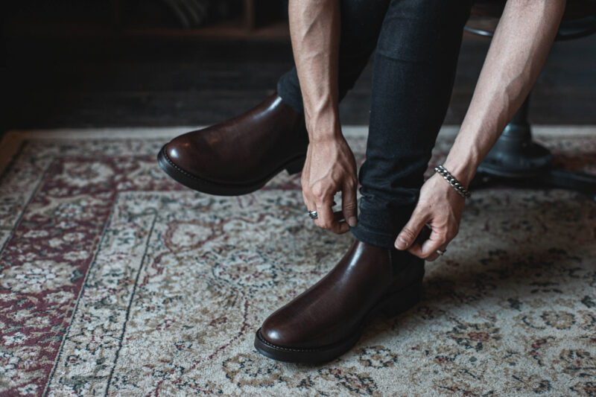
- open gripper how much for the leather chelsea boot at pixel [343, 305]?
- Approx. 0.1 m.
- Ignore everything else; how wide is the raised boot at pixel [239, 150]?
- Approx. 0.1 m.
